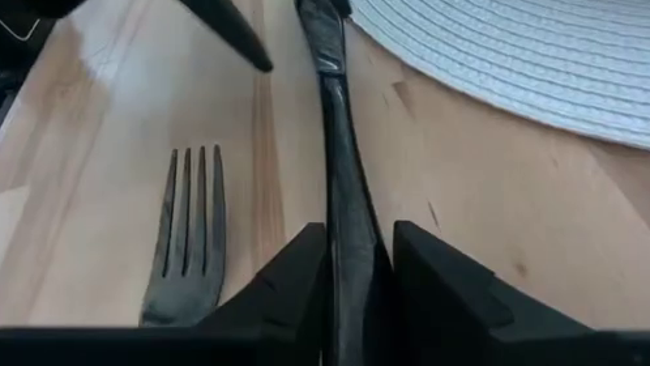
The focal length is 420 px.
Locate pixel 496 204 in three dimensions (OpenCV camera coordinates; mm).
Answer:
(44, 5, 109)

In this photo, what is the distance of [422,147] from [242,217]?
2.17 inches

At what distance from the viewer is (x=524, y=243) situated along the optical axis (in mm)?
105

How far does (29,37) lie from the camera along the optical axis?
228 millimetres

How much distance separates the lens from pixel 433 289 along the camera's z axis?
0.076 meters

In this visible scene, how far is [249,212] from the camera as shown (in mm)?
122

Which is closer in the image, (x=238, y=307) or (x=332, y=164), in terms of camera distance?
(x=238, y=307)

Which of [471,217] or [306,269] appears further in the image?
[471,217]

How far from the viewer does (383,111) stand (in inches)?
5.23

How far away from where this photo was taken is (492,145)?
0.390 ft

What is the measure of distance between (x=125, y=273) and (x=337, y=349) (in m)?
0.069

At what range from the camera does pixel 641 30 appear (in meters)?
0.128

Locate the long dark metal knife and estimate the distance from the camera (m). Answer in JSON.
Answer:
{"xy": [340, 191], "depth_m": 0.109}

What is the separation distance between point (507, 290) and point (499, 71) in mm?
87

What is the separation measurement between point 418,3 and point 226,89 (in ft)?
0.266

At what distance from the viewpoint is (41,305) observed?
4.93 inches

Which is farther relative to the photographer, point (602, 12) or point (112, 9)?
point (112, 9)

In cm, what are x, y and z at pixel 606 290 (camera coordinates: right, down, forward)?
(6.2, 2.4, 9.5)
